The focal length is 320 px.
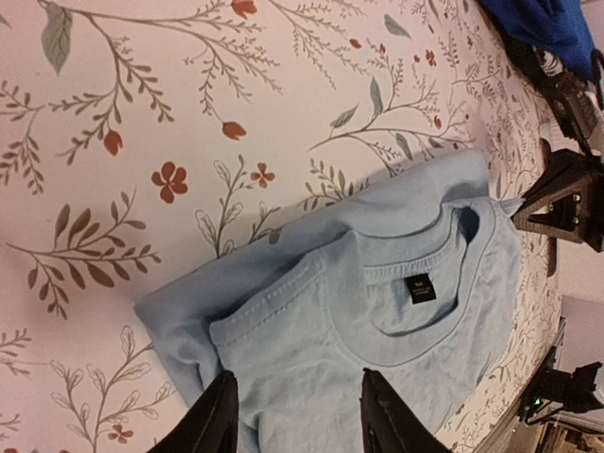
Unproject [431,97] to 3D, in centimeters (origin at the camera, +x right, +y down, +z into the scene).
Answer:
(10.9, -10.2, 23.6)

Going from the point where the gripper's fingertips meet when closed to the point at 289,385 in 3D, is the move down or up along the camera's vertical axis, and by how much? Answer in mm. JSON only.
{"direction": "down", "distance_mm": 27}

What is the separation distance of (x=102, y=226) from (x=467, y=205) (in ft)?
0.760

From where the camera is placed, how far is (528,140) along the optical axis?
0.375m

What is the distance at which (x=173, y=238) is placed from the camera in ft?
0.439

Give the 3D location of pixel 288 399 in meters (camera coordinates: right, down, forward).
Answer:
(-0.005, 0.087, 0.141)

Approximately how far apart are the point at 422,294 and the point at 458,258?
56 millimetres

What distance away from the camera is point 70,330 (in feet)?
0.353

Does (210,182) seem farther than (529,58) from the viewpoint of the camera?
No

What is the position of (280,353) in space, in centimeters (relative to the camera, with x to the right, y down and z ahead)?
(-0.8, 5.8, 13.5)

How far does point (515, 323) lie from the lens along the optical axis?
35.1 cm

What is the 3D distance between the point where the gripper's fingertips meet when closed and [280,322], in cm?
3.7

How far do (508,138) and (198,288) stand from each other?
0.380 m

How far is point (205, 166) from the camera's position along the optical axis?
141mm

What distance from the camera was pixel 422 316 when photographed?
20.0 cm

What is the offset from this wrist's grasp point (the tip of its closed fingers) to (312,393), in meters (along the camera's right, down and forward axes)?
(0.007, 0.036, 0.056)

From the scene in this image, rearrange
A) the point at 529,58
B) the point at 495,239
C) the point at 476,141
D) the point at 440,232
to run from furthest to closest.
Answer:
1. the point at 529,58
2. the point at 476,141
3. the point at 495,239
4. the point at 440,232

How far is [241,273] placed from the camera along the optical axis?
14.4cm

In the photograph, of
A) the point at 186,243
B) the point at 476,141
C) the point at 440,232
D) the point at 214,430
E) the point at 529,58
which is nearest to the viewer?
the point at 214,430

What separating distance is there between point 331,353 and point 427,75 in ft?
0.730

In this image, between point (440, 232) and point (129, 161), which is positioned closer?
point (129, 161)

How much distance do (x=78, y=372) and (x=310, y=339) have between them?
109 mm

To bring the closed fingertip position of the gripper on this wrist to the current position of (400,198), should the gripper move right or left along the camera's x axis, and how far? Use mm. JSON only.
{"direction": "right", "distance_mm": 61}

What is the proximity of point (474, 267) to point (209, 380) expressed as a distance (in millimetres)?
204

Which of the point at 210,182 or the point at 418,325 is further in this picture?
the point at 418,325

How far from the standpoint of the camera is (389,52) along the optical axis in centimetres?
20.9

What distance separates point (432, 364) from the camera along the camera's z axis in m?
0.205
